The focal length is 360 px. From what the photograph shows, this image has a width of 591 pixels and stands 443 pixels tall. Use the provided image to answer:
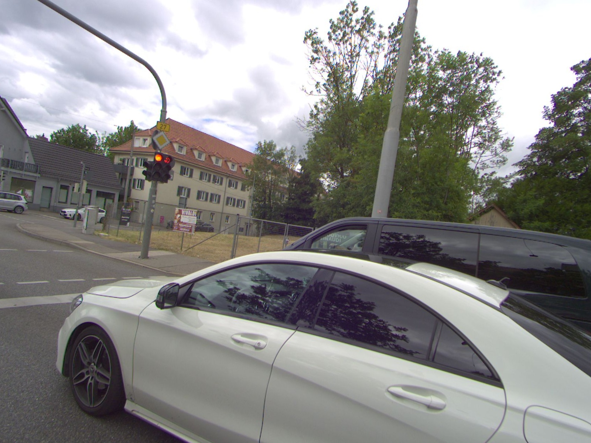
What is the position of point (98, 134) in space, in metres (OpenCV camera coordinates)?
(-32.05, -13.61, 59.18)

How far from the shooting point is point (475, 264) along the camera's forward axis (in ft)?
13.2

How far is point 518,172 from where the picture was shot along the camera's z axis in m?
24.8

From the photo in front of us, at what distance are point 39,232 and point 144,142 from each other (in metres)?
39.6

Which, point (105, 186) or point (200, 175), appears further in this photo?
point (200, 175)

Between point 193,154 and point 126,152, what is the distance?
30.2 feet

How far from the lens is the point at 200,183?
181ft

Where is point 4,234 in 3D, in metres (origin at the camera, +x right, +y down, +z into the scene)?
(-10.76, 0.48, 13.35)

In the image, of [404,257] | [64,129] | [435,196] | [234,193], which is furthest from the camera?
[234,193]

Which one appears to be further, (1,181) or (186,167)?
(186,167)

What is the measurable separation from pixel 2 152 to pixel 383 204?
141 feet

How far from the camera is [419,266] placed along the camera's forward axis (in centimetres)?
216

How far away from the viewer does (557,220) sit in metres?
20.0

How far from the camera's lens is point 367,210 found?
10.5 metres

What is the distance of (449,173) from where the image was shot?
12.2m

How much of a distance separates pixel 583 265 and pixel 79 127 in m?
57.3

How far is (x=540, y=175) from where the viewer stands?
22848 millimetres

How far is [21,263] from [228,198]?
53442mm

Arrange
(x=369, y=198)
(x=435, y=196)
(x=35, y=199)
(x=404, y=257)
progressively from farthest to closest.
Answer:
(x=35, y=199) > (x=435, y=196) > (x=369, y=198) > (x=404, y=257)

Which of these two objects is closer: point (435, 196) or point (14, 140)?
point (435, 196)

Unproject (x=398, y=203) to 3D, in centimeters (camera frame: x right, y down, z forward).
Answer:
(310, -51, 1106)

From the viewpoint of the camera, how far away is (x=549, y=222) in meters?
19.9

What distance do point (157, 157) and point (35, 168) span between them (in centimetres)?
1485
